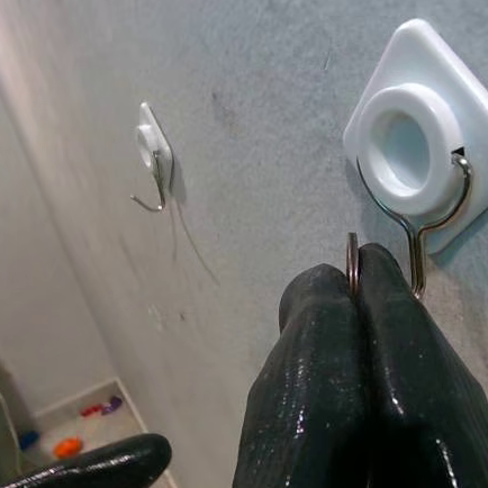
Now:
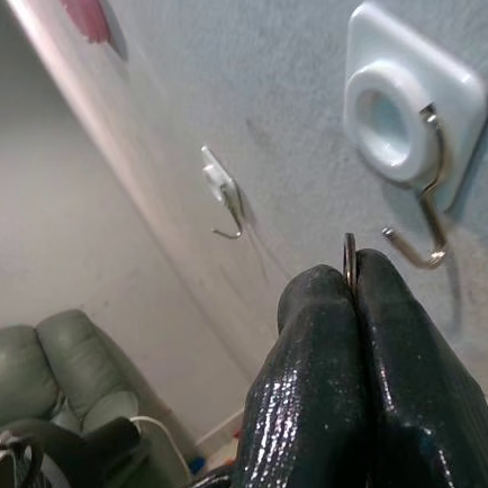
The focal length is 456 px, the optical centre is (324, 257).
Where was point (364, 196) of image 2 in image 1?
[336, 212]
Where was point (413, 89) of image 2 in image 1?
[450, 126]
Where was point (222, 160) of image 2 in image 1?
[163, 124]
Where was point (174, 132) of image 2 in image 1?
[109, 75]
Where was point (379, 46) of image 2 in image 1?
[421, 69]
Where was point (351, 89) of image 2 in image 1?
[376, 103]
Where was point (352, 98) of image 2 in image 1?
[373, 112]
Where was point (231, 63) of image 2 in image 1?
[215, 26]
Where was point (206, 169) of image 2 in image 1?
[141, 128]
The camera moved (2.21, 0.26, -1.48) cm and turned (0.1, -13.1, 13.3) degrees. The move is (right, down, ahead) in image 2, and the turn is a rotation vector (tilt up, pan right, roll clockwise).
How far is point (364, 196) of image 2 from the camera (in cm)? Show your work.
Match in image 1: (336, 212)
Lens distortion: small
Without the rotation = (336, 212) rotated by (-0.1, 13.1, -13.3) degrees = (431, 198)
Disparity in x = 431 - 364 = 67 px
Pixels from centre = 431 - 324 = 107 px
Depth = (focal length * move right - pixels from centre * move ahead) / disparity = (456 * 2.21 - 107 * (-1.48)) / 67 = (1007.76 - (-158.36)) / 67 = 1166.12 / 67 = 17.4 cm
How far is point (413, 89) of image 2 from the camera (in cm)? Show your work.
Match in image 1: (450, 126)
Lens distortion: small
Without the rotation = (450, 126) rotated by (-0.1, 13.1, -13.3) degrees = (533, 75)
Disparity in x = 533 - 413 = 120 px
Pixels from centre = 533 - 324 = 209 px
Depth = (focal length * move right - pixels from centre * move ahead) / disparity = (456 * 2.21 - 209 * (-1.48)) / 120 = (1007.76 - (-309.32)) / 120 = 1317.08 / 120 = 11.0 cm
